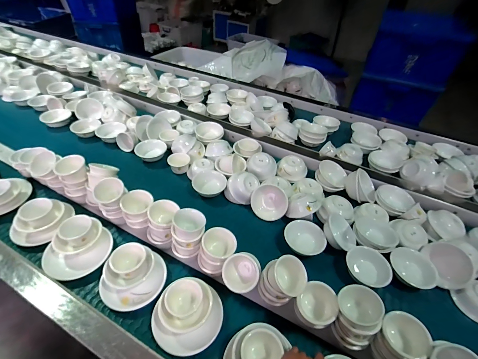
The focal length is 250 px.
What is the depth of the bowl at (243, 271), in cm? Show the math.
Edges: (241, 252), (241, 294)
Physical span ~ 9.3 cm
Span in the image = 294 - 252 = 42 px
Distance = focal length * physical span / span in the image = 250 * 9.3 / 42 = 55.4 cm
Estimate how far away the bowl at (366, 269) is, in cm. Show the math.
Edges: (347, 266), (390, 266)
Physical span ~ 11.3 cm
Span in the image = 390 - 347 = 43 px
Distance = focal length * physical span / span in the image = 250 * 11.3 / 43 = 65.7 cm
